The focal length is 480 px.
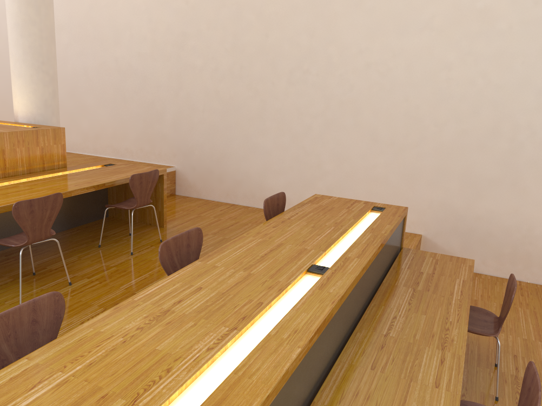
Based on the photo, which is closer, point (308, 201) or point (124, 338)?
point (124, 338)

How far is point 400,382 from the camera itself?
6.59 feet

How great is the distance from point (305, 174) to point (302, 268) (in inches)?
128

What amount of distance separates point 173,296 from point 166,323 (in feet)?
0.76

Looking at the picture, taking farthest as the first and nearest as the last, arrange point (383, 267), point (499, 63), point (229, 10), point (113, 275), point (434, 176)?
point (229, 10), point (434, 176), point (499, 63), point (113, 275), point (383, 267)

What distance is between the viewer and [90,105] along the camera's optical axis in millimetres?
6637

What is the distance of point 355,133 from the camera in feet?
17.1

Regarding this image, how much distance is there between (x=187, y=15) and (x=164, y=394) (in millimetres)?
5239

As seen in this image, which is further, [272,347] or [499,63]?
[499,63]

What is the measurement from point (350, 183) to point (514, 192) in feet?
5.32

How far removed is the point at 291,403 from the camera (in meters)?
1.66

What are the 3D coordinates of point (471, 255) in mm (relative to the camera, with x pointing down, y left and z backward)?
(544, -2069, -4960)

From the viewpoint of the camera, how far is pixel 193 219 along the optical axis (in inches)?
206

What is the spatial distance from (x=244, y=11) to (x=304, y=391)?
4.67 meters

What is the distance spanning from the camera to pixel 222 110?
580cm

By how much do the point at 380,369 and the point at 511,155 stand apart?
11.0 ft

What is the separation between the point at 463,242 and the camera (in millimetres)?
4965

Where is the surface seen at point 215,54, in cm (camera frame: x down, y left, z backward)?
(-177, 67, -570)

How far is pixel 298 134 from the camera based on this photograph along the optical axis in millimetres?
5466

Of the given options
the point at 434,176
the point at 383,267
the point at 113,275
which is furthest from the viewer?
the point at 434,176

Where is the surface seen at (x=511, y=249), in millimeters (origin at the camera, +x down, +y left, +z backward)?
(466, -2402, -4790)

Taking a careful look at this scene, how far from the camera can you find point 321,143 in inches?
212

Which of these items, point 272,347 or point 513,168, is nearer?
point 272,347
